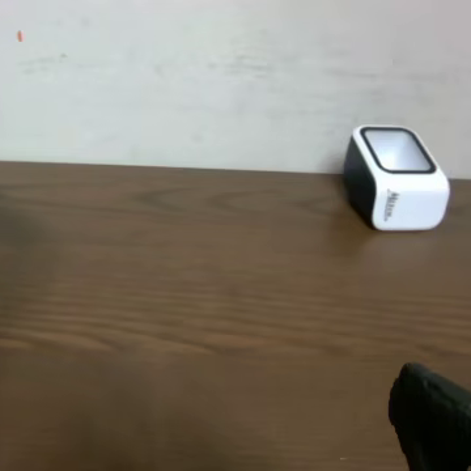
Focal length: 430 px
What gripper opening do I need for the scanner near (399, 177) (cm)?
11.8 cm
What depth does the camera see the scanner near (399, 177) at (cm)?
46.3 cm
